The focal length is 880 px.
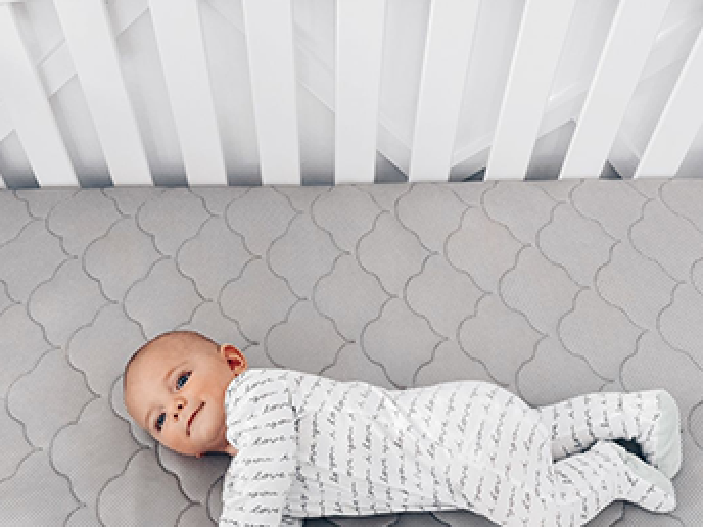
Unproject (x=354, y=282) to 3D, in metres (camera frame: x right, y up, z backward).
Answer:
(0.00, -0.03, -1.20)

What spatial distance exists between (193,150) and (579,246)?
1.82ft

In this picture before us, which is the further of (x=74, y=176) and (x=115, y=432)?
(x=74, y=176)

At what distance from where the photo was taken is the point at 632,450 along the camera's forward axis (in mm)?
1064

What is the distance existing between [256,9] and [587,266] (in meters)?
0.56

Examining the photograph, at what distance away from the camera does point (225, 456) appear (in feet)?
3.46

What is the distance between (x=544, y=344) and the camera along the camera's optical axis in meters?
1.15

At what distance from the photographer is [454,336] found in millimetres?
1157

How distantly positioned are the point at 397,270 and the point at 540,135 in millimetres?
322

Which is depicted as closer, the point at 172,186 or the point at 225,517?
the point at 225,517

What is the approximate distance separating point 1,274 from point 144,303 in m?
0.20

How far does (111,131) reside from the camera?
3.94ft

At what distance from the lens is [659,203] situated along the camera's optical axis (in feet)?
4.20

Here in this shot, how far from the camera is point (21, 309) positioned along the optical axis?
1.16 metres

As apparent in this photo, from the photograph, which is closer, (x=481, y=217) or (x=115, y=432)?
(x=115, y=432)

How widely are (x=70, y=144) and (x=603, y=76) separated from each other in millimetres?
755

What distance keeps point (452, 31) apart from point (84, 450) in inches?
26.7

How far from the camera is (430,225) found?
1252 millimetres

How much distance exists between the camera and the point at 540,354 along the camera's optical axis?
114 centimetres

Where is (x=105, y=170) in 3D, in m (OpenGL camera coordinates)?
(-0.38, 0.14, -1.35)

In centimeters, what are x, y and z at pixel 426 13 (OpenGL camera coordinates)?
(10, 33, -117)
